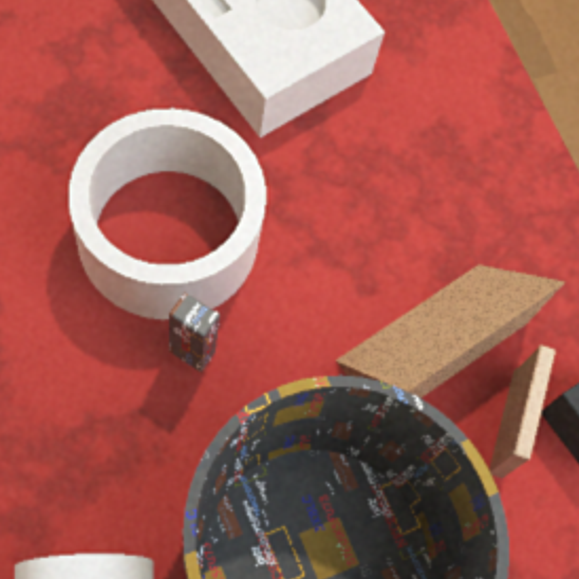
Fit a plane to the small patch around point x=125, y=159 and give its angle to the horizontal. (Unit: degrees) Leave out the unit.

90

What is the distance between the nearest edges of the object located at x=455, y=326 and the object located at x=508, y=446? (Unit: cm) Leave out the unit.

1.6

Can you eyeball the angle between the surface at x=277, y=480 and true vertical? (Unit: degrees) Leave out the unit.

90

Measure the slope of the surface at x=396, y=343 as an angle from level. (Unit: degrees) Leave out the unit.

55

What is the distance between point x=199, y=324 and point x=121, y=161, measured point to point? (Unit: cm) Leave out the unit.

11.0

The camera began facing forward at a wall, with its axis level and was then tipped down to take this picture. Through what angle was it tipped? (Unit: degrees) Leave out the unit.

67

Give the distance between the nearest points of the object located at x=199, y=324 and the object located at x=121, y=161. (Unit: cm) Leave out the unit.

0.7

